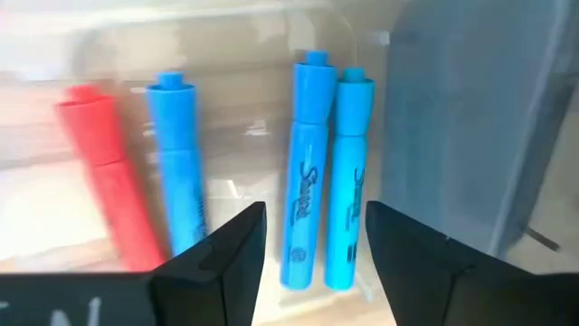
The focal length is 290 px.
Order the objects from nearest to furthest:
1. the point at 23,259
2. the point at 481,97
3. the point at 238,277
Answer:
the point at 238,277, the point at 23,259, the point at 481,97

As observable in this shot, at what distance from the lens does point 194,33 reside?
4.49 inches

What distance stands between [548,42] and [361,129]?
0.123m

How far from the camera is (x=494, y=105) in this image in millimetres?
165

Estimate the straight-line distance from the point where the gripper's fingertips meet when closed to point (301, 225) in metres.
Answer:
0.031

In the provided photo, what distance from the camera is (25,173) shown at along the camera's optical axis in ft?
0.392

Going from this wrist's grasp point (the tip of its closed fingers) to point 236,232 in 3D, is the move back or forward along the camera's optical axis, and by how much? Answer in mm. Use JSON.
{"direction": "back", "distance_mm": 31}

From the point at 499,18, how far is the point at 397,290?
0.146 m

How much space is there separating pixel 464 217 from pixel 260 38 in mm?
174

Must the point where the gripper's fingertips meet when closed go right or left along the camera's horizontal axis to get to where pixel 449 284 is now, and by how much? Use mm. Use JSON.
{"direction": "right", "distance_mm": 23}

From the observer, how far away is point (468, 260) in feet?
0.209

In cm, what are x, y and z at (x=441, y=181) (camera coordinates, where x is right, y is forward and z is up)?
(9.1, 17.8, -1.0)

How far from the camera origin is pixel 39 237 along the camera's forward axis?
132 mm

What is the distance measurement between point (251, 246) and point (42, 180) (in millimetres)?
104

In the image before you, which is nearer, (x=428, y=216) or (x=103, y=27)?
(x=103, y=27)

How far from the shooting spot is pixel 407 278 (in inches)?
3.03

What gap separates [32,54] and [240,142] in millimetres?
82

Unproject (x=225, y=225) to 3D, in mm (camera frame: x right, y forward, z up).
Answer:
(-19, 83, -17)

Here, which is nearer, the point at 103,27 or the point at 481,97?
the point at 103,27

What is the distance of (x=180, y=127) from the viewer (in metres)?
0.107

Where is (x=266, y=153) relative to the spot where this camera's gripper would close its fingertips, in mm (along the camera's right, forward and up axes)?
(-22, 33, 25)

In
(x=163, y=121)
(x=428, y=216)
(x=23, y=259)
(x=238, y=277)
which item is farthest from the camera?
(x=428, y=216)

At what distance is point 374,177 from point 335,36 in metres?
0.078

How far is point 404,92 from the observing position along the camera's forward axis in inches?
5.78

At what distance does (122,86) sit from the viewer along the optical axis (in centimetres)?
11.5

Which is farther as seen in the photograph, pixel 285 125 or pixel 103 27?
pixel 285 125

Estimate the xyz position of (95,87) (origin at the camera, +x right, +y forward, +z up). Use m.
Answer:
(-0.075, 0.111, 0.030)
